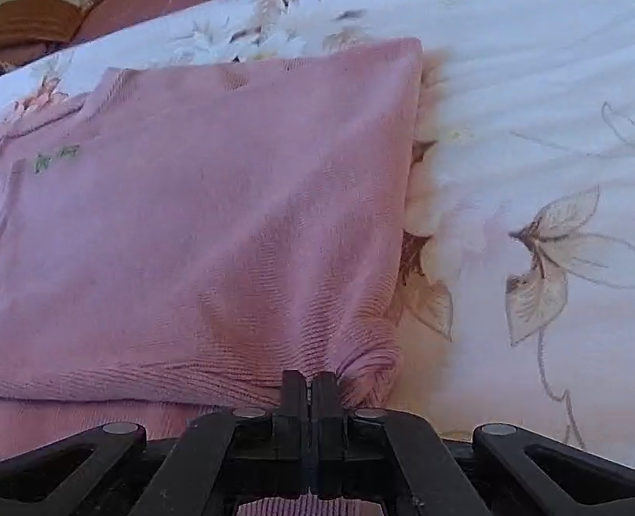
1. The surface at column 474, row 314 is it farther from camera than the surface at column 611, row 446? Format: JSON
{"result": true}
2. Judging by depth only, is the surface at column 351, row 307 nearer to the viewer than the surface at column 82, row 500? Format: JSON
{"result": false}
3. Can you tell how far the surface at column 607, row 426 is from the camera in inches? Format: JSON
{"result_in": 5}
